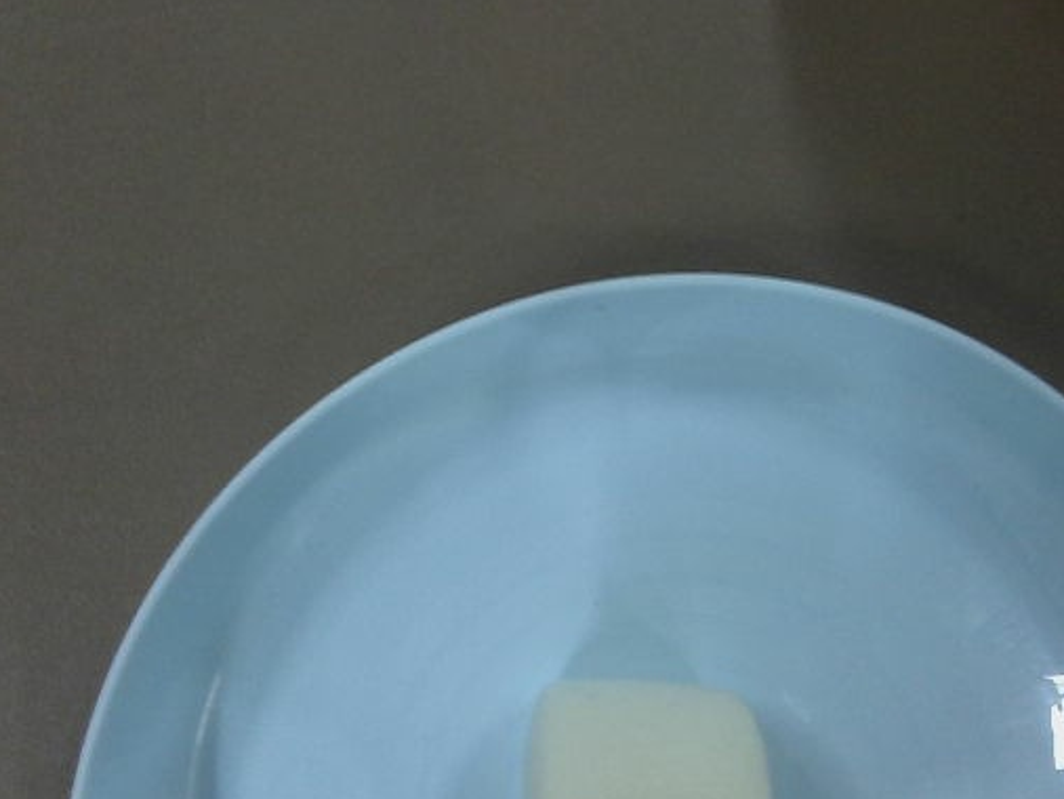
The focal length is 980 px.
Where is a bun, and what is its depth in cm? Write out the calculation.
Position in the image: (648, 772)
Edges: (530, 769), (766, 769)
Apparent size = 766 - 530 = 236 px
Actual size ~ 3.1 cm
Depth = focal length * actual size / apparent size = 980 * 3.1 / 236 = 12.9 cm
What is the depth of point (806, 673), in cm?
16.5
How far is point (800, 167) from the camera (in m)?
0.168
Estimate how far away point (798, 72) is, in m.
0.168
